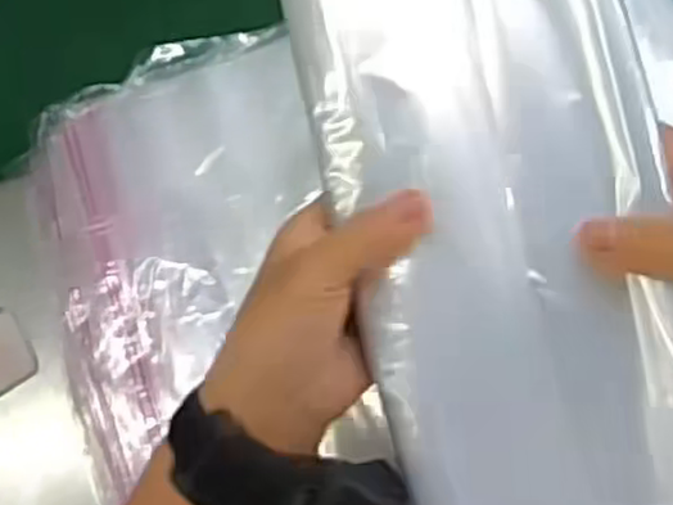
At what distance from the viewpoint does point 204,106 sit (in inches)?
21.45

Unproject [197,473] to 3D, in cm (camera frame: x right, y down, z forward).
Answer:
(-5.4, 8.7, 34.2)

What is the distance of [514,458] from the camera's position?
0.35 m

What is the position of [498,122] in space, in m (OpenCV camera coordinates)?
(0.069, -0.055, 0.363)

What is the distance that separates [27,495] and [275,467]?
25.0 cm

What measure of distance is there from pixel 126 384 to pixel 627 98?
300 millimetres

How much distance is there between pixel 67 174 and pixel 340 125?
0.23m

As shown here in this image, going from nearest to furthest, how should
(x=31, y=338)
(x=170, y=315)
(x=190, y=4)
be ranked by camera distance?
(x=170, y=315) < (x=31, y=338) < (x=190, y=4)

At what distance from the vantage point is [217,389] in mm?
345

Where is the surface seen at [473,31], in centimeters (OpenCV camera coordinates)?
(5.9, -9.4, 36.5)

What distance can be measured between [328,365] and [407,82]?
119mm

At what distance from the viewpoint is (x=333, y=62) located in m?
0.36

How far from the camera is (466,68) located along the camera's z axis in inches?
14.15

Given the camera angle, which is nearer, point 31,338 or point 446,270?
point 446,270

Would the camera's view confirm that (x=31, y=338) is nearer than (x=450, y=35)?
No

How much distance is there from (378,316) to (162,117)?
253mm

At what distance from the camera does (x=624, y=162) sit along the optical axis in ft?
1.13

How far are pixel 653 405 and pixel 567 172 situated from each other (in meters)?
0.10

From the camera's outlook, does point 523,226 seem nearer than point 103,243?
Yes

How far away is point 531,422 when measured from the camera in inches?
13.67

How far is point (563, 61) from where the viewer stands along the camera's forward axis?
35.6 cm

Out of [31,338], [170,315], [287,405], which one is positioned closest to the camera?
[287,405]

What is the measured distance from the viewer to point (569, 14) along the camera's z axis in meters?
0.35
